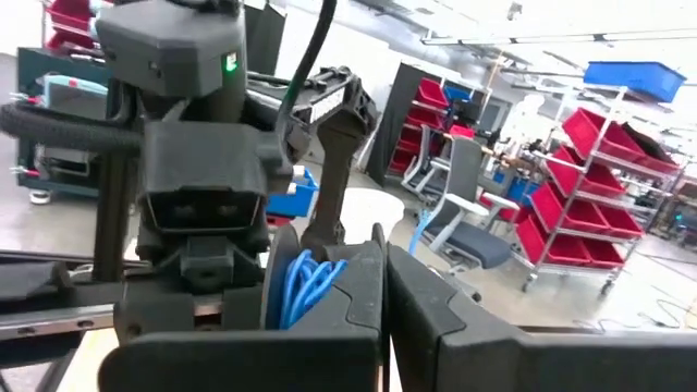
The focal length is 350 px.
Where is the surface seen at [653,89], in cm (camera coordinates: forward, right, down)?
(254.0, 221.1, -78.7)

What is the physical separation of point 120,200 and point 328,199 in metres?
0.32

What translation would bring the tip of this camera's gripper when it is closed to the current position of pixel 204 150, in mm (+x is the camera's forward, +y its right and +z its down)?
(46, -75, -39)

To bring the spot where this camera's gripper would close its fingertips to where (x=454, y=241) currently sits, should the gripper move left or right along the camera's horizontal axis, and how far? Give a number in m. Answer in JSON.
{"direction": "right", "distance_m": 0.609}

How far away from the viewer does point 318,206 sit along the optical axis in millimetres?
620

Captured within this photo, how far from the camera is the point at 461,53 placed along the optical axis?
553.5cm

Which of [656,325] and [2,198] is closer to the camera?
[2,198]

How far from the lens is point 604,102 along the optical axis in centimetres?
302.0

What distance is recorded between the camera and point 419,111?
14.996 feet

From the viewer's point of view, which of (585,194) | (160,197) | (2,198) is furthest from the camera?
(585,194)

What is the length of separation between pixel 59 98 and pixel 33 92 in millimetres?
148

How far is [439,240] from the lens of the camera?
2087 millimetres

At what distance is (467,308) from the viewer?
65mm

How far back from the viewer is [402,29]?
5339 millimetres

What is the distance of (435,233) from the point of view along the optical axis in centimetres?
217.2

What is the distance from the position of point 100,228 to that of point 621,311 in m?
4.04

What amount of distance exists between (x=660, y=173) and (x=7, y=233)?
14.997 feet

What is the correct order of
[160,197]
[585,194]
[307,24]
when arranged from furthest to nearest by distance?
[307,24] > [585,194] > [160,197]

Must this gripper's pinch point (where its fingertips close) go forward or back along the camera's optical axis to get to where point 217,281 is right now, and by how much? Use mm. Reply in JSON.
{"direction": "forward", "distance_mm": 50}

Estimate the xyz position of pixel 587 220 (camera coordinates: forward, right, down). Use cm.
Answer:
(305.0, 207.1, 19.7)

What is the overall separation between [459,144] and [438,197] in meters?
1.41

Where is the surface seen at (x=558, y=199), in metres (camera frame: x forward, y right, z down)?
(2.957, 1.756, 0.016)

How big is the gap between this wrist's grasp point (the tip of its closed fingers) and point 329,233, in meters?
0.53

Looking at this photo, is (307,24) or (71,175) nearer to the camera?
(71,175)

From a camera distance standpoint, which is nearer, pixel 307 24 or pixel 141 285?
pixel 141 285

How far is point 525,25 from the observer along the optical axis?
4716mm

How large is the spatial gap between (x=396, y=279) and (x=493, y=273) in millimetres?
3420
